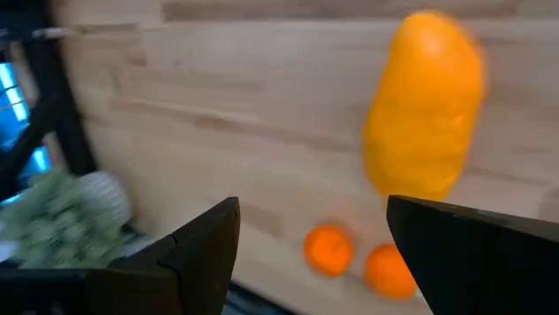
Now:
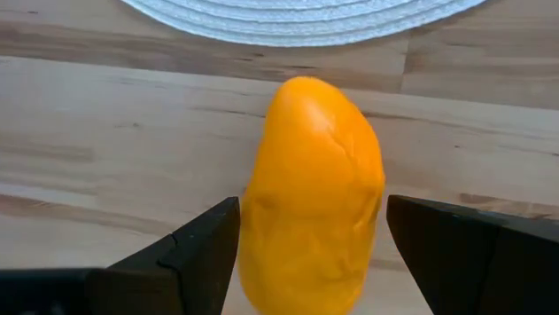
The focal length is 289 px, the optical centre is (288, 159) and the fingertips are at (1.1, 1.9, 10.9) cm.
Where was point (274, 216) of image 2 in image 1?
[393, 112]
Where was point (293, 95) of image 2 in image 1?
[412, 28]
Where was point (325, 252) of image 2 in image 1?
[431, 136]
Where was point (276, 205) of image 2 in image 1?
[398, 105]
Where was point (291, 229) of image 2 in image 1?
[405, 120]
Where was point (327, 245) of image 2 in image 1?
[431, 132]
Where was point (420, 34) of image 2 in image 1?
out of view
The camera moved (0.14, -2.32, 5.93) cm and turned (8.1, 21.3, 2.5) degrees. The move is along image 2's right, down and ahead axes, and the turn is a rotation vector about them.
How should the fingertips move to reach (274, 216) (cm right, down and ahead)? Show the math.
In image 1: (393, 112)
Lens distortion: small
Corrected for the turn = (393, 112) rotated by (-8.1, -21.3, -2.5) degrees = (279, 153)
Parallax in y = 153 - 216 = -63 px
Pixels from centre = 153 - 159 = -6 px
Depth = (focal length * move down - pixels from centre * move ahead) / parallax = (289 * (-2.32) - (-6) * 5.93) / (-63) = (-670.48 - (-35.58)) / (-63) = -634.9 / (-63) = 10.1 cm
Right of the camera = (x - centre x) * depth / focal length = (274 - 288) * 10.1 / 289 = -0.5 cm
Down from the camera = (y - centre y) * depth / focal length = (216 - 159) * 10.1 / 289 = 2.0 cm
Offset = (right, down, depth) - fingertips = (-0.5, 2.0, 10.1) - (1.1, 1.9, 10.9) = (-1.6, 0.1, -0.8) cm
If I closed now, would that point be between the fingertips? yes
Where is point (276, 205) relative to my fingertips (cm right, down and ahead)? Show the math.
In image 1: (398, 105)
Lens distortion: small
Corrected for the turn = (398, 105) rotated by (-8.1, -21.3, -2.5) degrees = (283, 147)
Parallax in y = 147 - 205 = -58 px
Pixels from centre = 147 - 159 = -12 px
Depth = (focal length * move down - pixels from centre * move ahead) / parallax = (289 * (-2.32) - (-12) * 5.93) / (-58) = (-670.48 - (-71.16)) / (-58) = -599.32 / (-58) = 10.3 cm
Right of the camera = (x - centre x) * depth / focal length = (276 - 288) * 10.3 / 289 = -0.4 cm
Down from the camera = (y - centre y) * depth / focal length = (205 - 159) * 10.3 / 289 = 1.6 cm
Offset = (right, down, depth) - fingertips = (-0.4, 1.6, 10.3) - (1.1, 1.9, 10.9) = (-1.5, -0.3, -0.6) cm
If I closed now, would that point be between the fingertips? yes
